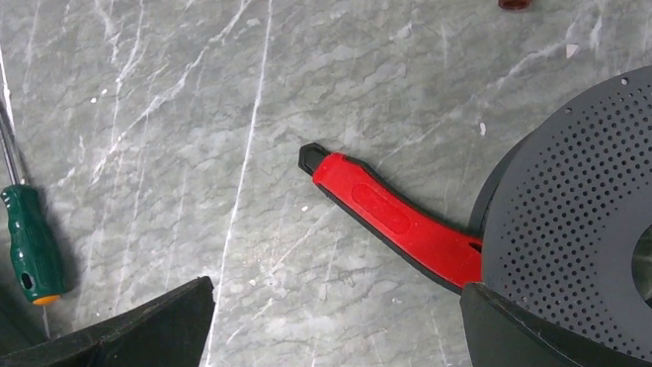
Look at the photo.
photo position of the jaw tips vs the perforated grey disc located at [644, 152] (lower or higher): lower
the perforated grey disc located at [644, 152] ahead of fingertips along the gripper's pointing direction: 0.083 metres
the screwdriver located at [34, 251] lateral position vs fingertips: left: 0.217 metres
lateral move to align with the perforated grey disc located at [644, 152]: right: 0.148 metres
